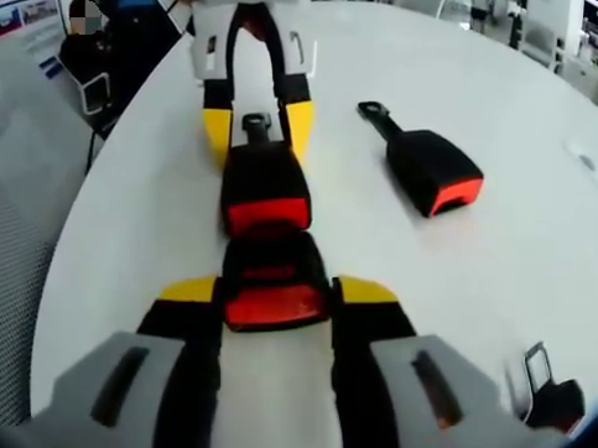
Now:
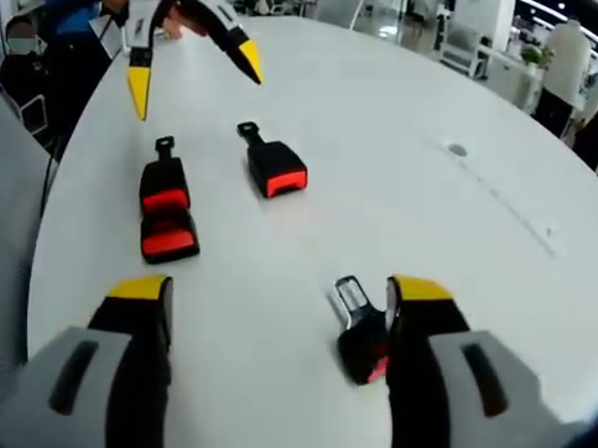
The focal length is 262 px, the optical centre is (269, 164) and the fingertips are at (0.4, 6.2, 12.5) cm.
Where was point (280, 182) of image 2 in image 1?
[450, 194]
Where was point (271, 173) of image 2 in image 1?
[440, 180]
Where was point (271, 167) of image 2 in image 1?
[437, 171]
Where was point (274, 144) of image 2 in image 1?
[421, 134]
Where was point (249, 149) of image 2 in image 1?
[387, 139]
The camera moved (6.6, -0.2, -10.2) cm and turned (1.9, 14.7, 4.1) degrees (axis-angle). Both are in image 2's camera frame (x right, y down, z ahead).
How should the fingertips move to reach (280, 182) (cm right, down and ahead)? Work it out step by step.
Same point in image 1: (450, 194)
Lens distortion: too large to triangulate
Estimated depth ≈ 26.2 cm
Right of the camera = (x − centre x) × depth / focal length = (280 − 269) × 26.2 / 262 = 1.1 cm
Down from the camera = (y − centre y) × depth / focal length = (182 − 164) × 26.2 / 262 = 1.8 cm
From the fingertips = (right, down, depth) − fingertips = (1.1, 1.8, 26.2) − (0.4, 6.2, 12.5) = (0.7, -4.4, 13.7) cm
If I closed now, would that point be between the fingertips? no
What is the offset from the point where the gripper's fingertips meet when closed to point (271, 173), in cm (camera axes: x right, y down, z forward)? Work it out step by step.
Same point in image 1: (440, 180)
Lens distortion: too large to triangulate
Estimated depth ≈ 25.8 cm
Right of the camera = (x − centre x) × depth / focal length = (271 − 269) × 25.8 / 262 = 0.2 cm
Down from the camera = (y − centre y) × depth / focal length = (173 − 164) × 25.8 / 262 = 0.9 cm
From the fingertips = (right, down, depth) − fingertips = (0.2, 0.9, 25.8) − (0.4, 6.2, 12.5) = (-0.2, -5.3, 13.3) cm
If I closed now, would that point be between the fingertips? no
